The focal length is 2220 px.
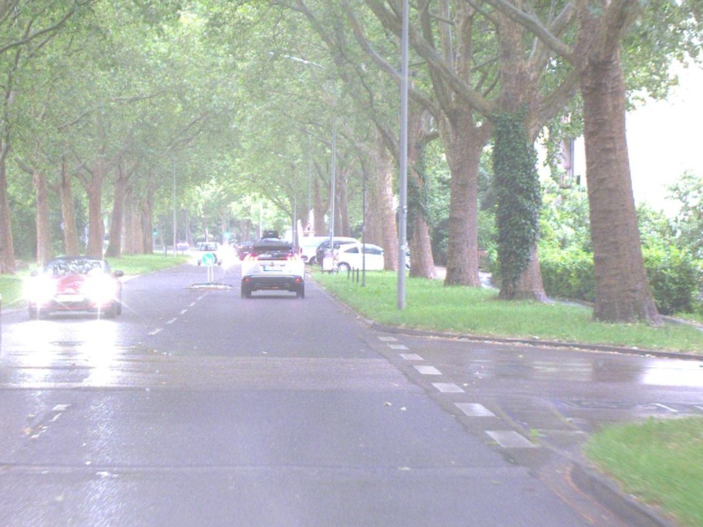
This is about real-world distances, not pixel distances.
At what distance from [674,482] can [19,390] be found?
10.2m

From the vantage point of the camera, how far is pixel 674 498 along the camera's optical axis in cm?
1175

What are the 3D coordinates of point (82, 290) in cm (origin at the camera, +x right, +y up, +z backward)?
(-537, -52, -4419)

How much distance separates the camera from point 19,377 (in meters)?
23.0

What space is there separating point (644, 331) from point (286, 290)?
27.3 m

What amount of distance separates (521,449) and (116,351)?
12825mm

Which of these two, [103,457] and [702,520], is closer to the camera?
[702,520]

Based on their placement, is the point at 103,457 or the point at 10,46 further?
the point at 10,46

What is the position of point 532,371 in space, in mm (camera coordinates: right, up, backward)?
(1977, -1173, -24373)

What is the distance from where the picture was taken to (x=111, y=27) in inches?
2920

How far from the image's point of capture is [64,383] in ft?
72.3

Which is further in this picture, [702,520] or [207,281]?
[207,281]

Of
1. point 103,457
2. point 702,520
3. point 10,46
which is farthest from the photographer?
point 10,46

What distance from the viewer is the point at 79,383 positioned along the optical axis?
2206 centimetres

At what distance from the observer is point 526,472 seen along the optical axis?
565 inches

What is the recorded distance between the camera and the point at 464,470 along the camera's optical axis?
14880mm

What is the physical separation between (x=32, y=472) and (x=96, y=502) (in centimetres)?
159

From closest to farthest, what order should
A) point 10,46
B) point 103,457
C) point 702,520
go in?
1. point 702,520
2. point 103,457
3. point 10,46

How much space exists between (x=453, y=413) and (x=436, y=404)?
2.52ft

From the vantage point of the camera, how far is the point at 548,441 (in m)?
16.8

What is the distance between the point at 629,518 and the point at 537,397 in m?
9.30

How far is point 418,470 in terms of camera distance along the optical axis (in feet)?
48.1

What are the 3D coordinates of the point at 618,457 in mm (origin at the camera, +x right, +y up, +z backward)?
(1646, -1191, -13739)
